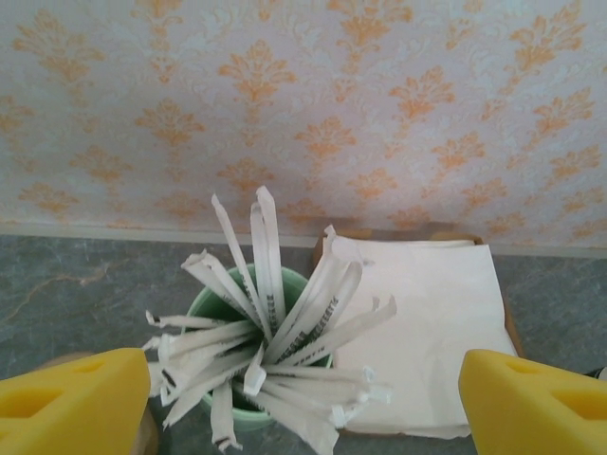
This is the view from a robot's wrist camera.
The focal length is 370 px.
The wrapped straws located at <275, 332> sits 29.8 centimetres from the camera.
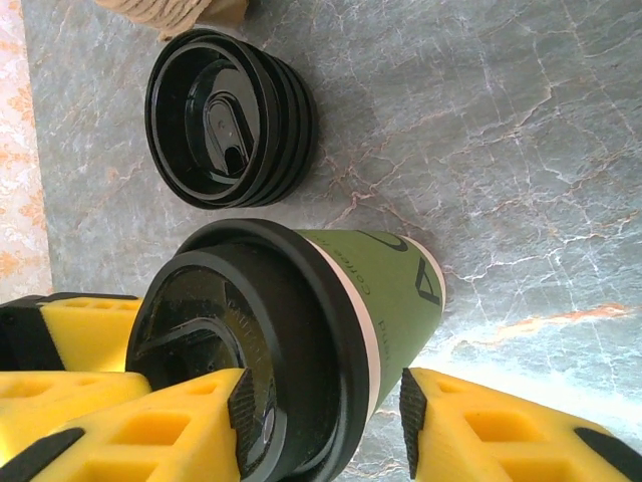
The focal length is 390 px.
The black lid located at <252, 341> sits 11.3 centimetres from the camera.
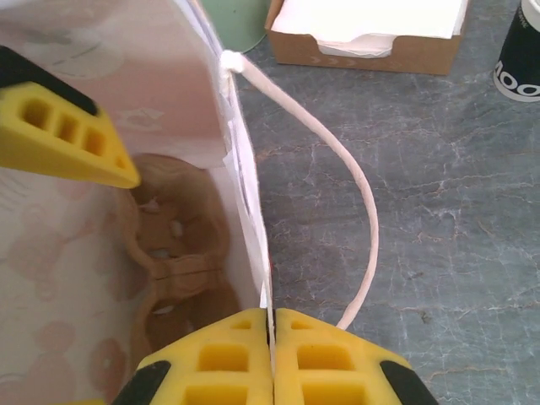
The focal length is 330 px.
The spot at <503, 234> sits 30.1 centimetres from the camera.
